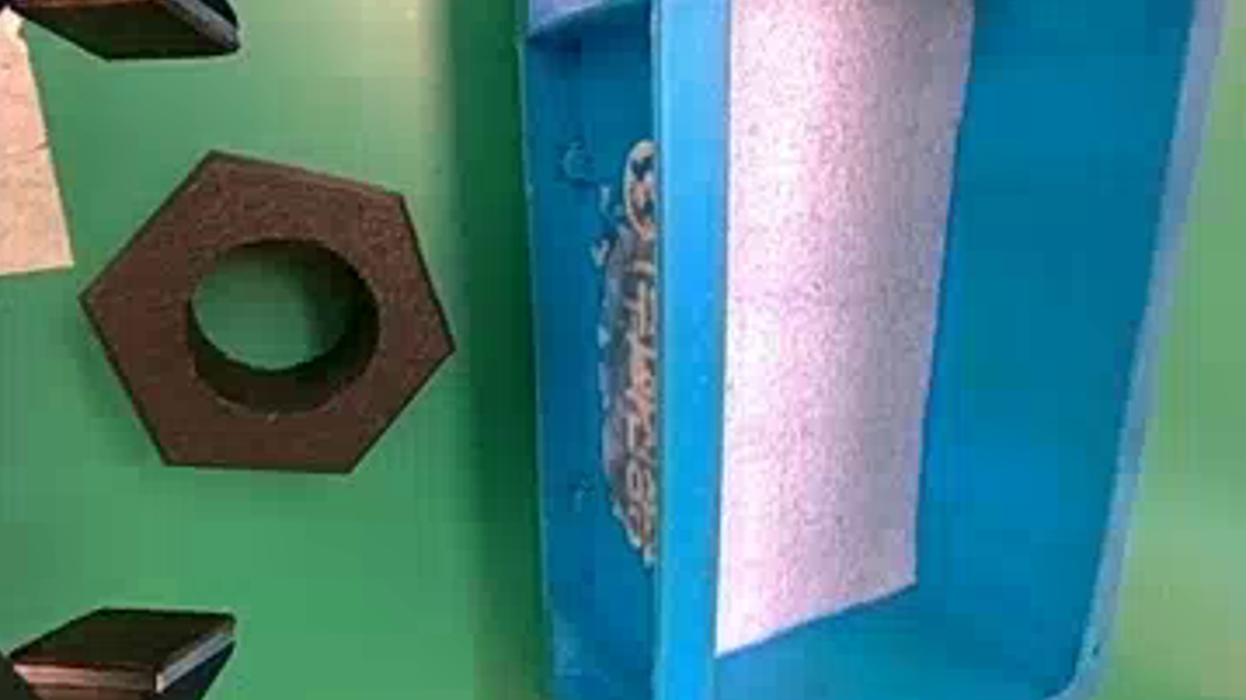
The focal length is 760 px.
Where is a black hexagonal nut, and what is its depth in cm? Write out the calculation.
Pixel: (238, 416)
Edge pixels: (156, 449), (387, 192)
Size in the image = √((387 − 156)² + (449 − 192)²) = 346 px
Actual size ≈ 9.4 cm
Distance from the camera = focal length × actual size ÷ size in the image = 760 × 9.4 ÷ 346 = 20.6 cm
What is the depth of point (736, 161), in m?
0.296
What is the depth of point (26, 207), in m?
0.218
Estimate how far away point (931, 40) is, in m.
0.327
